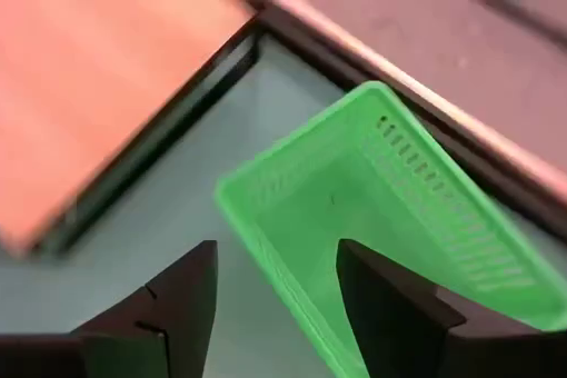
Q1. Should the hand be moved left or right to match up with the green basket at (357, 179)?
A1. Right.

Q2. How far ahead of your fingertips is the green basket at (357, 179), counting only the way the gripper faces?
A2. 135 mm.

